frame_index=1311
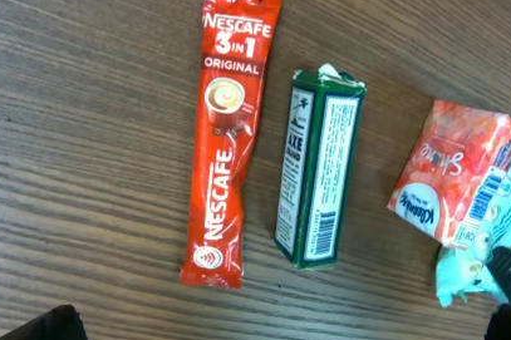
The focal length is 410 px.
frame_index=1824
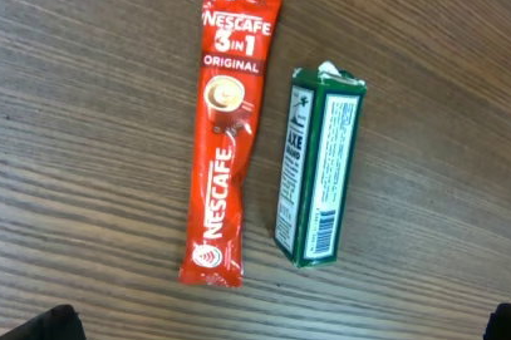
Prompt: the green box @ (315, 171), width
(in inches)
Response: That'd be about 1.4 inches.

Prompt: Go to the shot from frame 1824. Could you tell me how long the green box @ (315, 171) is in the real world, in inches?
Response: It's about 4.0 inches long.

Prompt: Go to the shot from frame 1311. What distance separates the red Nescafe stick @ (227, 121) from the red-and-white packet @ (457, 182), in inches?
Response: About 4.8 inches, straight-line.

